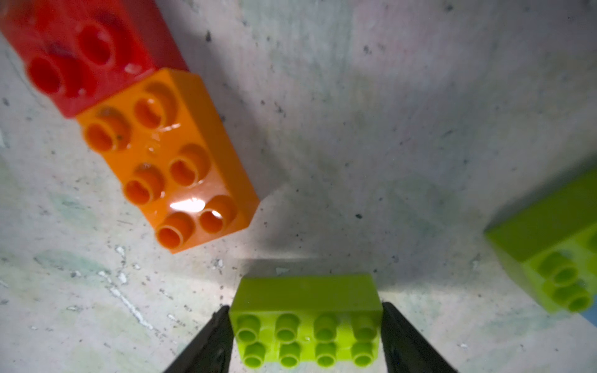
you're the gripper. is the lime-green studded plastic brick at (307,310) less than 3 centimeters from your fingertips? yes
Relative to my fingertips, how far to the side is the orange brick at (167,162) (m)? left 0.041 meters
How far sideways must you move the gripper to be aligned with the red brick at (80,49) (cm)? left 5.5 centimeters
